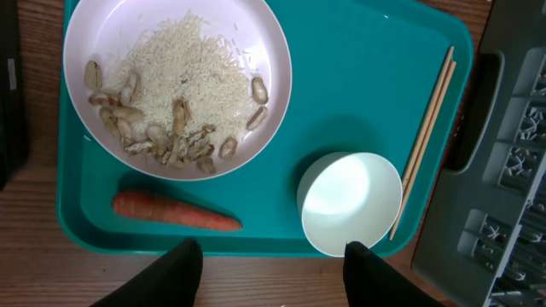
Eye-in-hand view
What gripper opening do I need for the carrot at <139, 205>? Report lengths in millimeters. Just about 21 mm.
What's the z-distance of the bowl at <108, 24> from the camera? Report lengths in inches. That's 9 in.
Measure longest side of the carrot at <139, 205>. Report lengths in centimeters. Around 12 cm, longest side.
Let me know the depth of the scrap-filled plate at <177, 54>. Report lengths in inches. It's about 9 in away.
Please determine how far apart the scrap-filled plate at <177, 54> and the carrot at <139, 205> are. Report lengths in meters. 0.14 m or so.
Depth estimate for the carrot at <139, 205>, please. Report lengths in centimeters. Maybe 25 cm.
